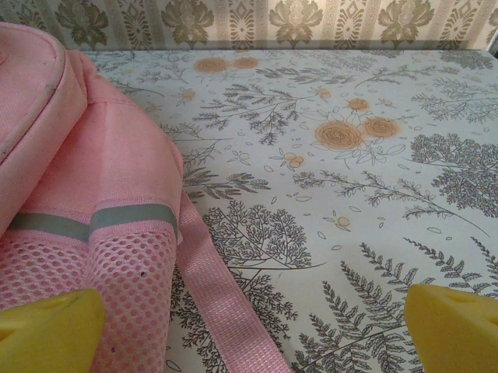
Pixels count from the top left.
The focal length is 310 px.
> pointing at the flat grey strip @ x=94, y=221: required horizontal and vertical move
No need to be exact. Reply in plain English.
For the TCP to aim directly at the flat grey strip @ x=94, y=221, the required in-plane correction is 67 millimeters left and 4 millimeters up.
> From the jaws, how far left or right is the ribbed pink strap @ x=226, y=304? No need to be exact. Reply in plain English.
The TCP must translate sideways to align with the ribbed pink strap @ x=226, y=304, by 14 millimeters left.
> Quick one: is the bag @ x=94, y=179 leftward of the tool tip?
Yes
> Looking down the gripper's axis, how far ahead of the tips is the ribbed pink strap @ x=226, y=304? No need to be exact. Reply in plain English.
The ribbed pink strap @ x=226, y=304 lies ahead of the gripper tips, along the gripper axis, by 54 millimeters.
> From the camera, how far is the flat grey strip @ x=94, y=221? No need to be exact. Reply in plain English.
The flat grey strip @ x=94, y=221 is at a depth of 127 millimeters.
